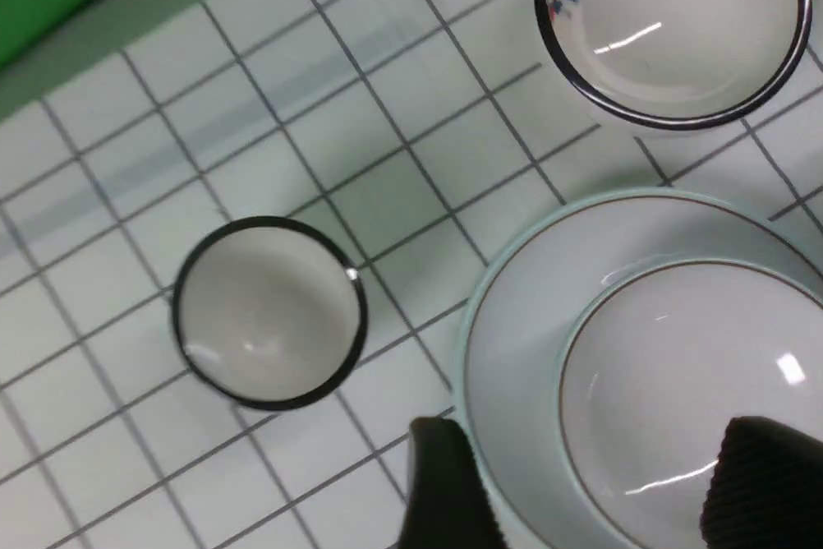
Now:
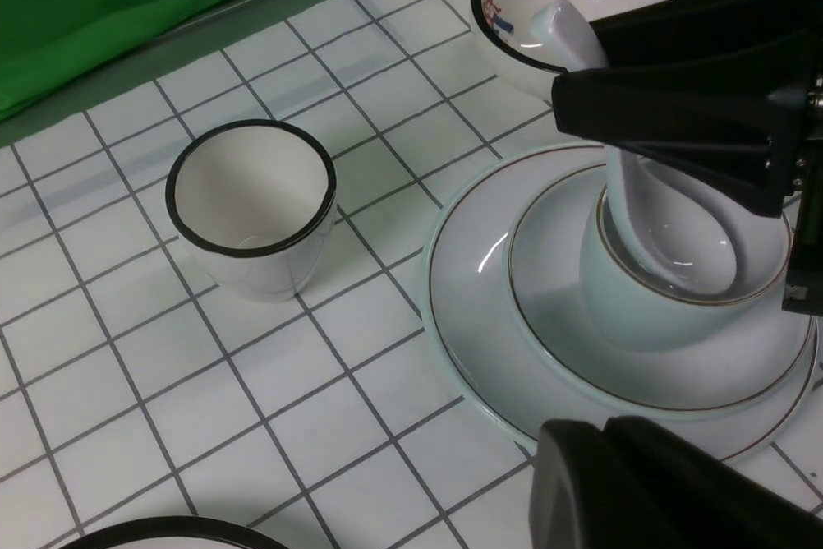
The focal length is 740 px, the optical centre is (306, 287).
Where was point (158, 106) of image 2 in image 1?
[133, 93]
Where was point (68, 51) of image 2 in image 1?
[16, 15]
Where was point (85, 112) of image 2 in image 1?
[43, 100]
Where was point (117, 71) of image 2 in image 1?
[82, 33]
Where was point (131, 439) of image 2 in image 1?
[157, 520]
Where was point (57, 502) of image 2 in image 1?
out of view
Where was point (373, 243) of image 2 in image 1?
[399, 297]
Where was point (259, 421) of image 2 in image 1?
[286, 504]
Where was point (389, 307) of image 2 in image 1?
[418, 379]
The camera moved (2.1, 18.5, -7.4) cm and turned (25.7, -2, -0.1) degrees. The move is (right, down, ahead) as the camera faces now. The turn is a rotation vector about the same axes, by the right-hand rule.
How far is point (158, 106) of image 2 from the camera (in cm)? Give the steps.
In image 1: (133, 93)
Lens distortion: small
Without the rotation = (133, 93) rotated by (-25.7, 2, 0.1) degrees = (163, 431)
Shift in y = 431 - 106 = 325 px
Pixels from centre = 431 - 287 = 144 px
Depth = (focal length · move down - pixels from centre · move ahead) / shift = (740 · 18.5 - 144 · (-7.4)) / 325 = (13690 - (-1065.6)) / 325 = 14755.6 / 325 = 45.4 cm
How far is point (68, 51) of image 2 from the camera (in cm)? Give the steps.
In image 1: (16, 15)
Lens distortion: small
Without the rotation = (16, 15) rotated by (-25.7, 2, 0.1) degrees = (61, 359)
Shift in y = 359 - 51 = 308 px
Pixels from centre = 359 - 287 = 72 px
Depth = (focal length · move down - pixels from centre · move ahead) / shift = (740 · 18.5 - 72 · (-7.4)) / 308 = (13690 - (-532.8)) / 308 = 14222.8 / 308 = 46.2 cm
